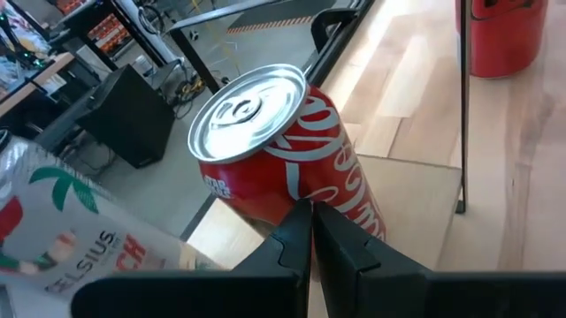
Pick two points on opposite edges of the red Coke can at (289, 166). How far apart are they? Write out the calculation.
Physical size: about 5.6 cm
Edge pixels: (220, 197), (349, 141)
Size in pixels = sqrt((349 - 220)^2 + (197 - 141)^2) = 141 px
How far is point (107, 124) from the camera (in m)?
1.86
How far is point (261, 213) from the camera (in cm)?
11.3
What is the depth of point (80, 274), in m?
0.14
